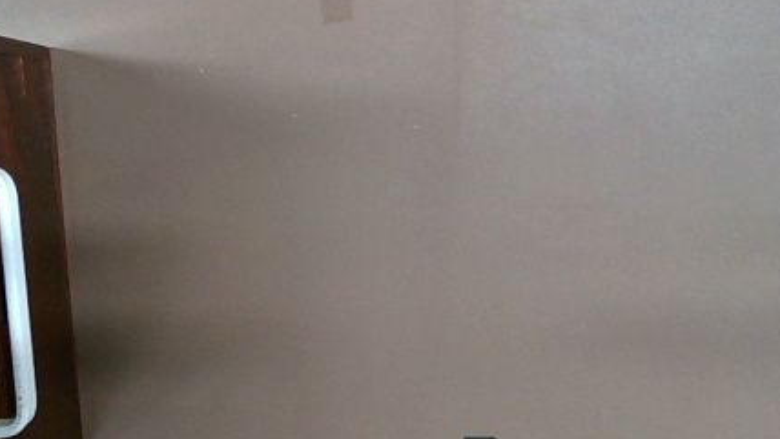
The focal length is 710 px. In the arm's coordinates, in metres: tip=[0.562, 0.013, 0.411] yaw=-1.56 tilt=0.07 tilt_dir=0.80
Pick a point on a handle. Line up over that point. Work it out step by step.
Handle: pixel (17, 301)
Where the gripper would land: (309, 199)
Error right in the image: about -0.170 m
Error up in the image: about -0.041 m
Image right, in the arm's axes = (cos(yaw), sin(yaw)) = (cos(-1.56), sin(-1.56)) = (0.011, -1.000)
Image up, in the arm's axes = (-sin(yaw), cos(yaw)) = (1.000, 0.011)
Move = error right * image right + error up * image up = -0.170 * (0.011, -1.000) + (-0.041) * (1.000, 0.011) = (-0.043, 0.170) m
New position = tip + move = (0.562, 0.013) + (-0.043, 0.170) = (0.519, 0.183) m
Distance to move = sqrt((-0.043)^2 + 0.170^2) = 0.175 m
Lined up already (within 0.02 m)? 0.175 >= 0.02, so no
